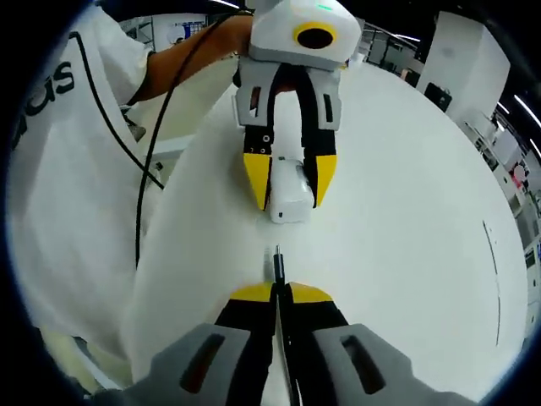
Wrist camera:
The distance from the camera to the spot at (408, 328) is 0.11 m.
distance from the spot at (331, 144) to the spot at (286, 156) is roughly 0.08 m
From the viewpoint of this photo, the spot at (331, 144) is 0.14 m away.
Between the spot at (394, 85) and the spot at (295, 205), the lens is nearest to the spot at (295, 205).
